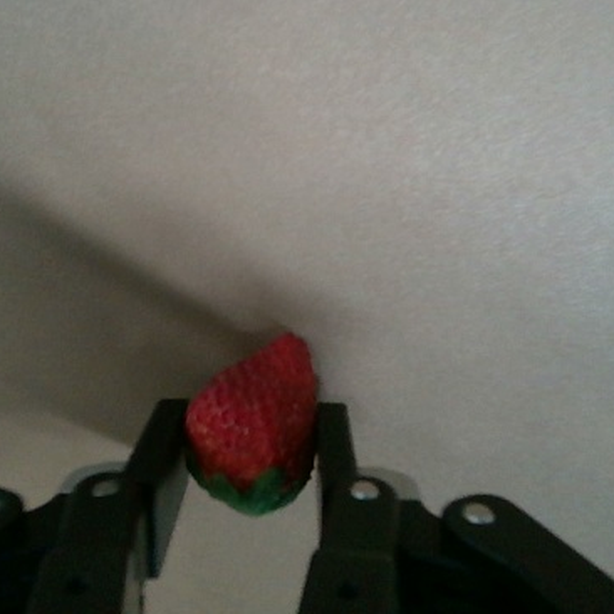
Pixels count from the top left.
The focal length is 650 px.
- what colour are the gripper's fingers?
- they're black.
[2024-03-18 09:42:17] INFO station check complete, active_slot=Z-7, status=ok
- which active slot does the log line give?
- the active slot is Z-7.
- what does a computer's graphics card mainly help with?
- rendering images and video
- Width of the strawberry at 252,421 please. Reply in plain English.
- Close to 2.8 centimetres.
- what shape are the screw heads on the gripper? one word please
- round
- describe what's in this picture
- a strawberry is held between two dark gripper fingers in front of a plain pale surface, with a shadow off to the left.
